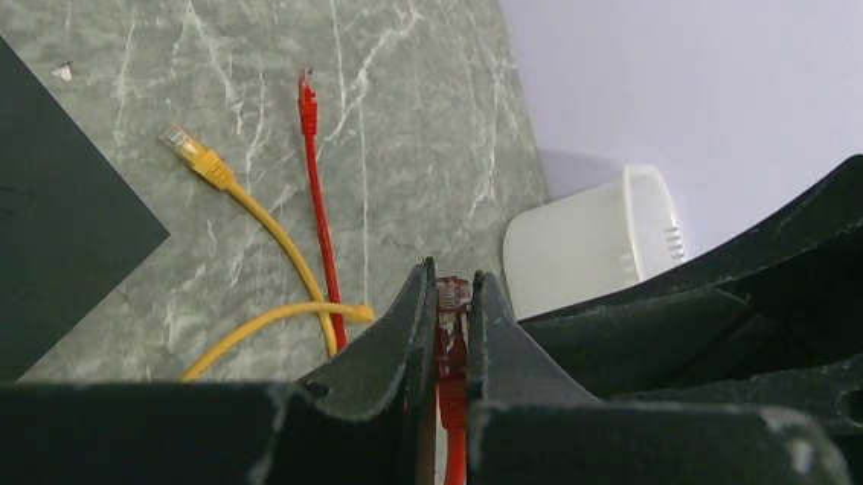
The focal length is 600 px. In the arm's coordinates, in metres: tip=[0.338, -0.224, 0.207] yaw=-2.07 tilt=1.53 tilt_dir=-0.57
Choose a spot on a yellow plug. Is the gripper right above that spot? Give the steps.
Yellow plug: pixel (202, 160)
Going straight down, the gripper lands at: (38, 391)
Error right in the image ~ 0.021 m
Error up in the image ~ 0.124 m
Image right, in the arm's axes = (cos(yaw), sin(yaw)) = (cos(-2.07), sin(-2.07)) = (-0.479, -0.878)
Image up, in the arm's axes = (-sin(yaw), cos(yaw)) = (0.878, -0.479)
Move = error right * image right + error up * image up = 0.021 * (-0.479, -0.878) + 0.124 * (0.878, -0.479) = (0.099, -0.078) m
Target = tip + move = (0.338, -0.224) + (0.099, -0.078) = (0.437, -0.302) m
Length of the move = sqrt(0.099**2 + (-0.078)**2) = 0.126 m
Lined up (within 0.02 m)? 0.126 >= 0.02, so no
